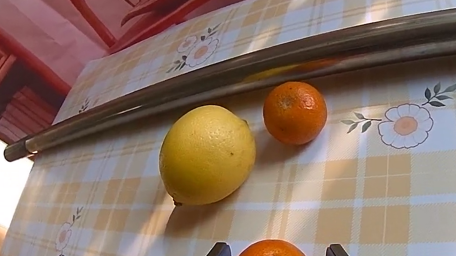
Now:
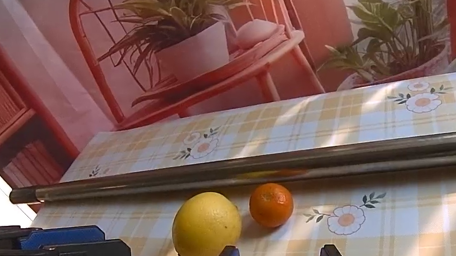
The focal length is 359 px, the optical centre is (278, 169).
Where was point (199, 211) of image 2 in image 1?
[192, 137]
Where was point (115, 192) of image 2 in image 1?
[102, 125]
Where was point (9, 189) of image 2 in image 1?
[4, 146]
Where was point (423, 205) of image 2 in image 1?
out of view
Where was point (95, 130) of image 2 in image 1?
[85, 60]
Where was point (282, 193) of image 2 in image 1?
[309, 94]
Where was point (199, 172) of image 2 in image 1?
[196, 82]
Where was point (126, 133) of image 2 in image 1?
[117, 55]
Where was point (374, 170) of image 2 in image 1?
[436, 52]
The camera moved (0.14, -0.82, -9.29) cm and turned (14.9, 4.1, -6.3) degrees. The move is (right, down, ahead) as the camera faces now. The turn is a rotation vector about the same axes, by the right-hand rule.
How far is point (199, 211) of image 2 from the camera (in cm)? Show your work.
In image 1: (192, 137)
Lens distortion: small
Without the rotation = (192, 137) rotated by (-14.9, -4.1, 6.3) degrees = (162, 220)
Shift in x = 162 - 199 = -37 px
Pixels from centre = 162 - 278 = -116 px
Depth = (focal length * move right - pixels from centre * move ahead) / shift = (359 * 0.14 - (-116) * (-9.29)) / (-37) = (50.26 - 1077.64) / (-37) = -1027.38 / (-37) = 27.8 cm
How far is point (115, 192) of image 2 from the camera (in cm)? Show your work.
In image 1: (102, 125)
Lens distortion: too large to triangulate
Depth ~ 41.8 cm
